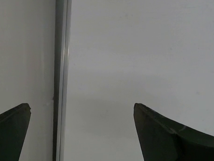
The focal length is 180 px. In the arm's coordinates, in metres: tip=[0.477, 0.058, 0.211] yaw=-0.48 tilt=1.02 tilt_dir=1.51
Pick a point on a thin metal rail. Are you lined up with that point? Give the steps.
Thin metal rail: pixel (62, 65)
Where the gripper would land if it went straight down: (145, 96)
Gap right in the picture ≈ -0.214 m
Gap up in the picture ≈ 0.069 m
Picture right, in the arm's axes = (cos(yaw), sin(yaw)) = (cos(-0.48), sin(-0.48)) = (0.887, -0.462)
Picture up, in the arm's axes = (-sin(yaw), cos(yaw)) = (0.462, 0.887)
Move = gap right × picture right + gap up × picture up = -0.214 × (0.887, -0.462) + 0.069 × (0.462, 0.887) = (-0.158, 0.160) m
Goal = tip + move = (0.477, 0.058) + (-0.158, 0.160) = (0.319, 0.218) m
Distance to move = √((-0.158)² + 0.160²) = 0.225 m
Lined up (within 0.02 m)? 0.225 ≥ 0.02, so no
